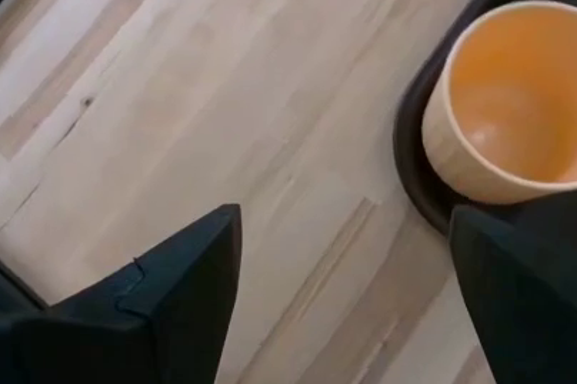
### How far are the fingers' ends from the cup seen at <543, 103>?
20.5 centimeters

